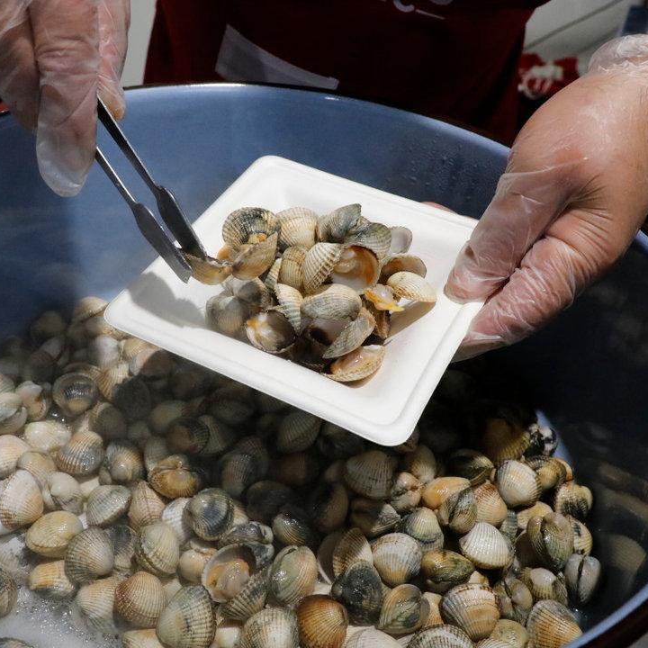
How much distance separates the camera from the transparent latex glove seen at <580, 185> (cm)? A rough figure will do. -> ~44 centimetres
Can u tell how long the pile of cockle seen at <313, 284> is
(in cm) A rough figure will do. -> ~12 centimetres
